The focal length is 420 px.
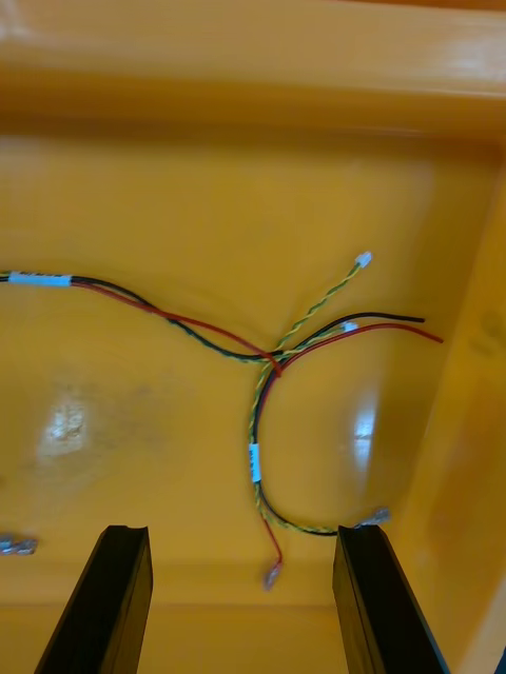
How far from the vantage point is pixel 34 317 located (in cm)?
17.2

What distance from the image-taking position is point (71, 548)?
230 mm

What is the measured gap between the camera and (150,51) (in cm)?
8.2

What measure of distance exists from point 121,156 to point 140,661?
26.7 centimetres

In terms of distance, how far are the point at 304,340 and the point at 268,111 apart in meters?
0.094

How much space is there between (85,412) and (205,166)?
0.397 ft

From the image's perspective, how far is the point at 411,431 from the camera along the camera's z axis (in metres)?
0.204

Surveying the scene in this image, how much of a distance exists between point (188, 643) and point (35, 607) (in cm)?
9.5

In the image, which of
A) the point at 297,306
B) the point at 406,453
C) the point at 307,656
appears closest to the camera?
the point at 297,306

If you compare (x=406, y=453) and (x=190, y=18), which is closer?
(x=190, y=18)

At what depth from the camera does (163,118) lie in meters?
0.138

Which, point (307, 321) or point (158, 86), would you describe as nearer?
point (158, 86)

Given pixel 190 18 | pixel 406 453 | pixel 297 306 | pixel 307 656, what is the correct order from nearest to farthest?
pixel 190 18 → pixel 297 306 → pixel 406 453 → pixel 307 656

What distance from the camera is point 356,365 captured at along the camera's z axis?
0.615 ft

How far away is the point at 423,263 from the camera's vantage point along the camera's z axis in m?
0.169

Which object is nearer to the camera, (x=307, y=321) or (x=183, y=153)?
(x=183, y=153)

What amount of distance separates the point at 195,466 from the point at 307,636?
5.41 inches

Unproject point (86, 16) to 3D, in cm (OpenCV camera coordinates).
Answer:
(-3.0, -6.2, 8.0)

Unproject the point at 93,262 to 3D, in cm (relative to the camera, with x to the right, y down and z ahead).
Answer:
(-5.9, -2.9, 16.4)

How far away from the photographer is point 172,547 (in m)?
0.232

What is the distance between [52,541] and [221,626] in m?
0.114

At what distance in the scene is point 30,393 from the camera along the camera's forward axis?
18.7cm

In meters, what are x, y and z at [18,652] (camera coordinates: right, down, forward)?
(-0.127, 0.179, 0.233)
